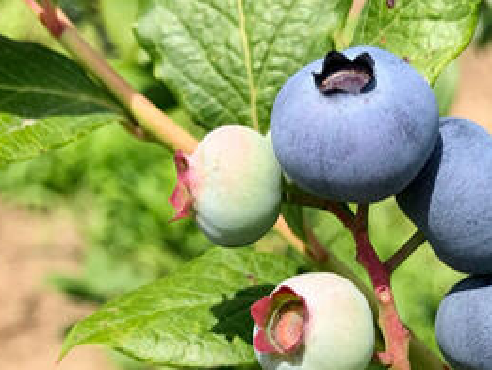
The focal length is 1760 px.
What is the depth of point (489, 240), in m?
0.174
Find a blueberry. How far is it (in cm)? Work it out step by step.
Location: (355, 125)
Edges: (276, 148), (436, 100)
Size in the image = √((436 − 276)² + (148 − 100)²) = 167 px
Physical size ≈ 1.6 cm
Distance from the camera = focal length × physical size / size in the image = 1760 × 1.6 / 167 = 16.9 cm
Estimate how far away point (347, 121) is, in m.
0.165
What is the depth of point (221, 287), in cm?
18.3
